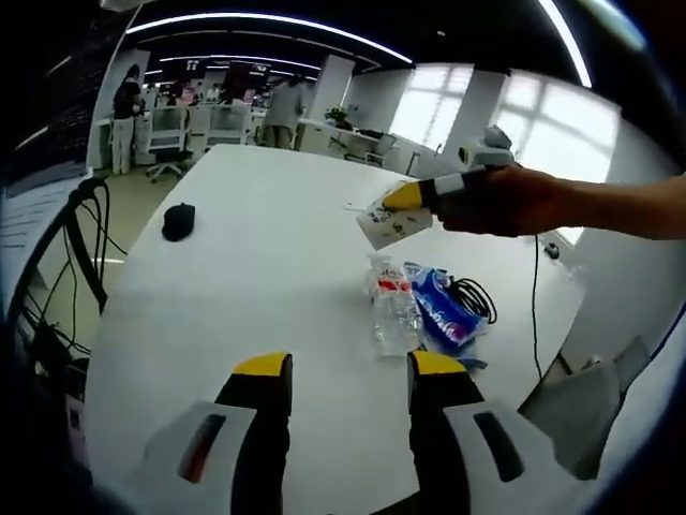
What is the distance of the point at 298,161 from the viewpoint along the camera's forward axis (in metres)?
0.840

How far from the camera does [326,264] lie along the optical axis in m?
0.372

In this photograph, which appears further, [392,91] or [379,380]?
[392,91]

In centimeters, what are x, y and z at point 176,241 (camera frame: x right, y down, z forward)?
(-28.7, -2.1, 29.4)

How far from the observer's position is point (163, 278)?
0.233 meters

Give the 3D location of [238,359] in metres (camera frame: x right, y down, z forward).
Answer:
(-0.117, 0.110, 0.198)

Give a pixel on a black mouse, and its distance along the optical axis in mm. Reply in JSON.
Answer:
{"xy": [177, 220], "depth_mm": 291}

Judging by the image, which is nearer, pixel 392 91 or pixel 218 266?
pixel 218 266

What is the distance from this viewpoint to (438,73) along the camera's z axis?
2.992 meters

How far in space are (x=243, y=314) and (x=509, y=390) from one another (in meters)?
0.409

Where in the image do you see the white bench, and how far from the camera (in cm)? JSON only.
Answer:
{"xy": [257, 290], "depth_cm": 28.4}

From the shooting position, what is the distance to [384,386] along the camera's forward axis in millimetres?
224

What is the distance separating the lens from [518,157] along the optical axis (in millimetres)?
2002

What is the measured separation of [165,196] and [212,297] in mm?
2233

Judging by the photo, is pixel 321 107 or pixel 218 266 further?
pixel 321 107

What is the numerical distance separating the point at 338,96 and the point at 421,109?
245.2cm

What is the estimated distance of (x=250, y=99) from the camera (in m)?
2.309

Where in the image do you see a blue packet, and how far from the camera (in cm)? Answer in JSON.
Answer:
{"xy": [440, 311], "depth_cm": 31.5}

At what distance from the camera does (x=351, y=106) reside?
557.7 cm

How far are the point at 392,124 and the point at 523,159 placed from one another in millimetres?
3119

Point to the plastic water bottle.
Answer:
(392, 306)
